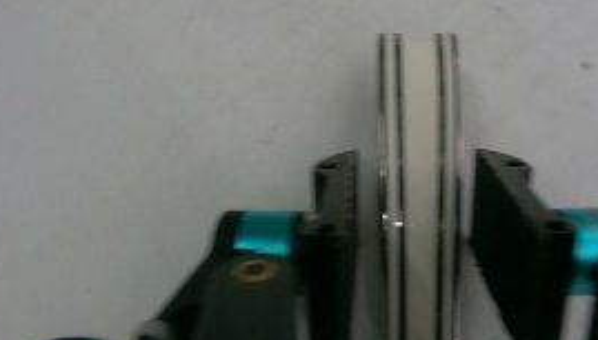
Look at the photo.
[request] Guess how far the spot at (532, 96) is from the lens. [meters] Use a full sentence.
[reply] The picture puts the spot at (532, 96) at a depth of 0.116 metres.
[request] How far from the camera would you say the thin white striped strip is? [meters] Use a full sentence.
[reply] The z-distance from the camera to the thin white striped strip is 0.085 metres.
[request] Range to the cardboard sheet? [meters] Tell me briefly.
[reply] This photo doesn't show any cardboard sheet.
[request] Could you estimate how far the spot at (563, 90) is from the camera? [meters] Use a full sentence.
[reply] The distance between the camera and the spot at (563, 90) comes out to 0.115 metres.
